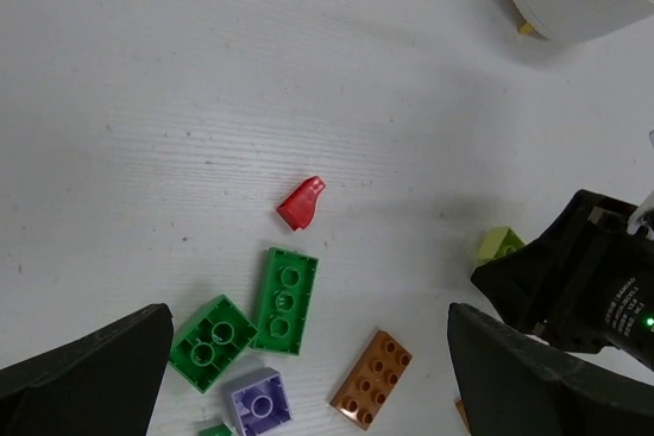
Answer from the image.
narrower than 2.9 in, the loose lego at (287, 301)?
Yep
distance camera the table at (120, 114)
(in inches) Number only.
10.2
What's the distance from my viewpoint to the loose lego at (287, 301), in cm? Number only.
29.7
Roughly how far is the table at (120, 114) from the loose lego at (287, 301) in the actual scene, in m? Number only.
0.145
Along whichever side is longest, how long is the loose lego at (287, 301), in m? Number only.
0.064
